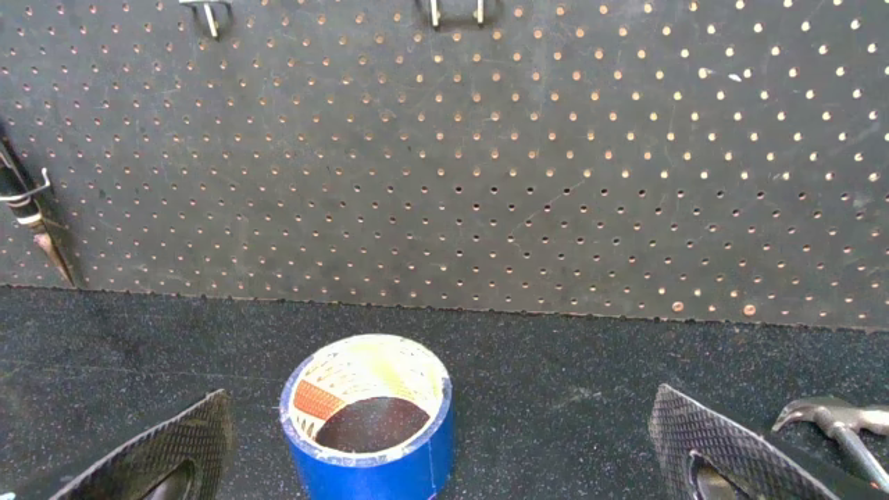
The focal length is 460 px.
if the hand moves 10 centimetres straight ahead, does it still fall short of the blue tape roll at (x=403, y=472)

no

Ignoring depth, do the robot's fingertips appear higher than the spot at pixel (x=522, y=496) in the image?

yes

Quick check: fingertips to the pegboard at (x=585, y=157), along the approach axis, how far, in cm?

23.0 centimetres

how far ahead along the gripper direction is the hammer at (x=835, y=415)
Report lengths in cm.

11.4 centimetres

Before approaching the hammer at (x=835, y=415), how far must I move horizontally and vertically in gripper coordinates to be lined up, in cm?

right: 22.1 centimetres, down: 12.9 centimetres

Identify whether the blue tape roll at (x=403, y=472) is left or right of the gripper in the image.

left

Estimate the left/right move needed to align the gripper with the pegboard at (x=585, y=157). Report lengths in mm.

right: 92 millimetres

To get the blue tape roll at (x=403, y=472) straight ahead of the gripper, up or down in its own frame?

down

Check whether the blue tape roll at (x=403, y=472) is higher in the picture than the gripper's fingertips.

no

